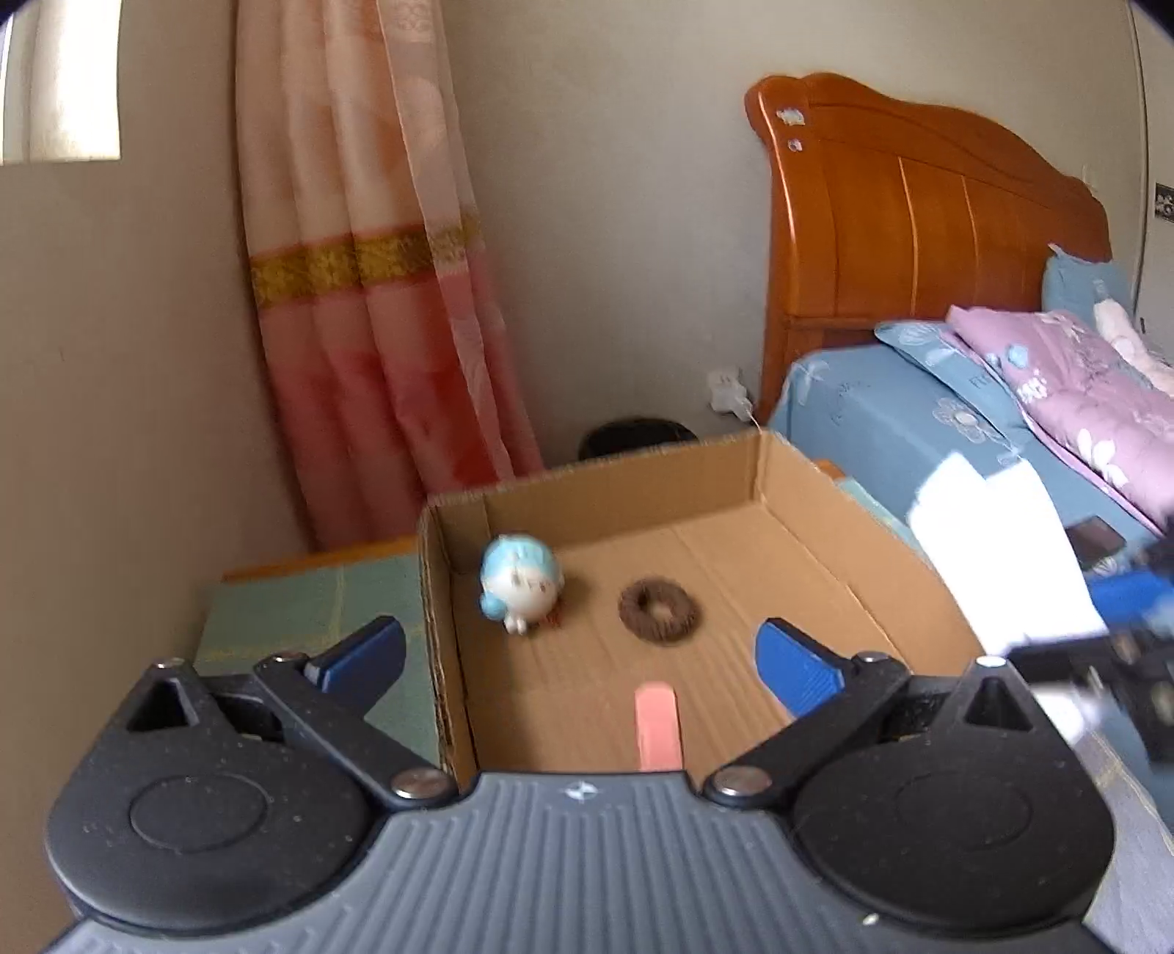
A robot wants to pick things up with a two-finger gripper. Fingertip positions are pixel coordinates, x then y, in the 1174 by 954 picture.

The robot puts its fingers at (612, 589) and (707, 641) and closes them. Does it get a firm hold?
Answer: Yes

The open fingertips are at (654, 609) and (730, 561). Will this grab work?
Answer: No

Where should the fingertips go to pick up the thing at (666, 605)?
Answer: [[600, 616], [710, 614]]

